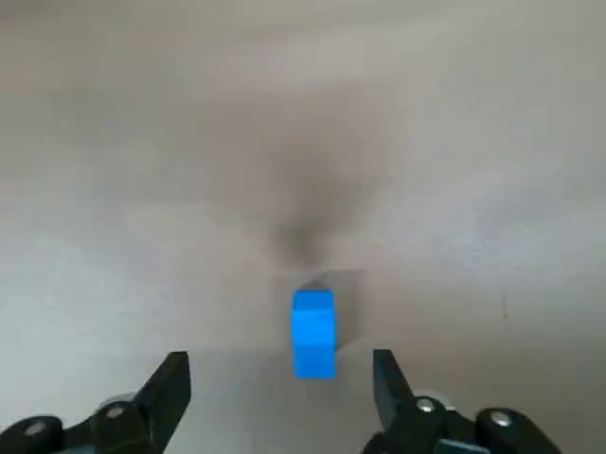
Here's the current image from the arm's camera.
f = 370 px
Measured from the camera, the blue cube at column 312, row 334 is 0.164 meters away.
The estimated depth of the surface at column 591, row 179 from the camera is 0.167 meters.
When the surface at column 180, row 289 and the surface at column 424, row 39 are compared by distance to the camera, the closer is the surface at column 424, row 39.
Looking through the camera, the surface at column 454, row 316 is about 0.191 meters away.
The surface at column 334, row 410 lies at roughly 0.212 meters from the camera.
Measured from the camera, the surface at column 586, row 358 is 0.197 meters away.
